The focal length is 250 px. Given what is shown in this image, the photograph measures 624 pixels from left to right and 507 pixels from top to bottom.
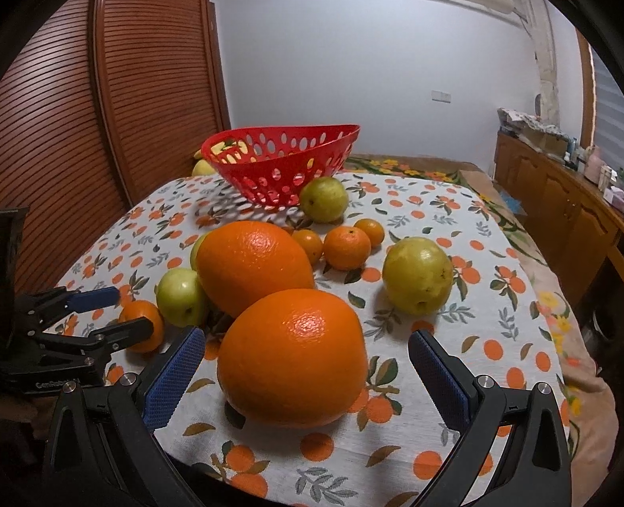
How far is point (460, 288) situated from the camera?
0.212 m

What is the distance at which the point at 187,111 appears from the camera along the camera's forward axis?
928 millimetres

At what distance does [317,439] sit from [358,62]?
7.358ft

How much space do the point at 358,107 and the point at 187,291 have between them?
2.143 meters

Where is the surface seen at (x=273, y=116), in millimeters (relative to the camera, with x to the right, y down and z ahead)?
(-351, -1283, 2023)

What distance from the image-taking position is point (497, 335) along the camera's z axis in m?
0.163

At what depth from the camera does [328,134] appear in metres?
0.414

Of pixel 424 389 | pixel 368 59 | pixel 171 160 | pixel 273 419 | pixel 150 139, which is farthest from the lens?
pixel 368 59

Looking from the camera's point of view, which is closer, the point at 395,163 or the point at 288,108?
the point at 395,163

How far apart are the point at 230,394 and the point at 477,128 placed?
244.0 centimetres

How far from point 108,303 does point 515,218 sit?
4.312 feet

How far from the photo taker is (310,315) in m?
0.109

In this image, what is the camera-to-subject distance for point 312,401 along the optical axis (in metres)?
0.094

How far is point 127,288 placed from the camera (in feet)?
0.783

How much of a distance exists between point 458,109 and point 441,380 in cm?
231.4

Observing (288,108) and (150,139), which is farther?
(288,108)

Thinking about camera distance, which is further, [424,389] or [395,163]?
[395,163]

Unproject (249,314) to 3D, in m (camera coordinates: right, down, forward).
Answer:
(-0.031, 0.030, 0.116)

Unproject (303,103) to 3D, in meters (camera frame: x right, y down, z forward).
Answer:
(-0.072, -1.335, 1.890)

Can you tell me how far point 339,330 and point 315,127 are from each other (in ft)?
1.387

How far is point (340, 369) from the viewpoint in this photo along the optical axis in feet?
0.326

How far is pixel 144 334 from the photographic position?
0.147 meters

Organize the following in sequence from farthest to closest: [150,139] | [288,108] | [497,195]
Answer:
[288,108] > [497,195] > [150,139]
